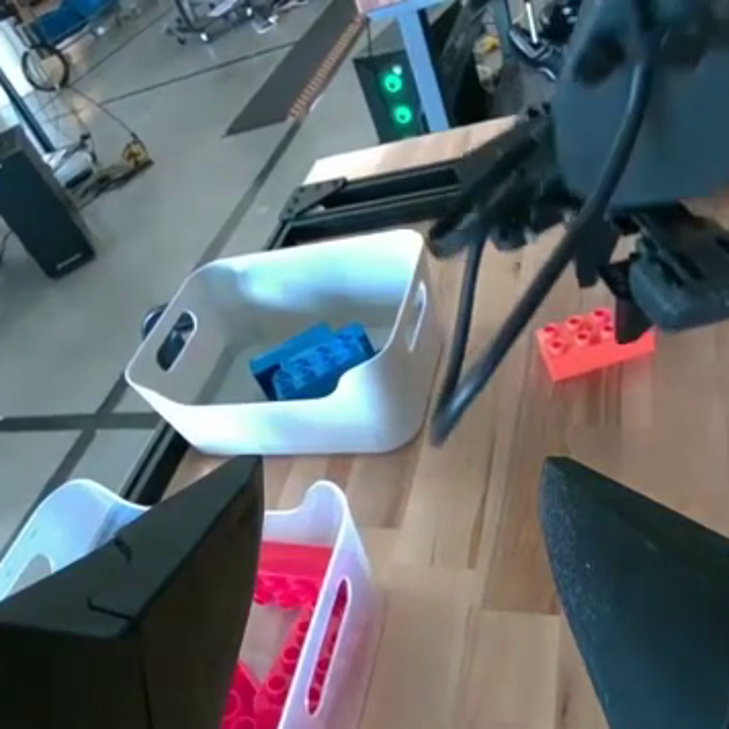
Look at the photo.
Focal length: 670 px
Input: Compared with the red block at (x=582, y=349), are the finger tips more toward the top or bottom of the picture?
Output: The finger tips are closer to the bottom edge than the red block at (x=582, y=349).
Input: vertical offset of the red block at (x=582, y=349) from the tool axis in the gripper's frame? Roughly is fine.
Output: The gripper's vertical error to the red block at (x=582, y=349), expressed in its own frame, is 7 cm down.
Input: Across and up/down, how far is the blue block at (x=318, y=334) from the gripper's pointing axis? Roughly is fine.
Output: To center the blue block at (x=318, y=334) on the tool axis, the gripper moves 4 cm to the left and 8 cm down.
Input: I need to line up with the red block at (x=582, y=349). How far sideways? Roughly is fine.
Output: For the red block at (x=582, y=349): 13 cm to the right.
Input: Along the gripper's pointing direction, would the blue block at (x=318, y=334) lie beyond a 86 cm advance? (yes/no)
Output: no
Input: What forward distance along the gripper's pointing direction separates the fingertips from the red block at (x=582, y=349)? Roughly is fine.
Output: About 28 cm.
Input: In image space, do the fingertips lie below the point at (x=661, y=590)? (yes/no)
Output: No.
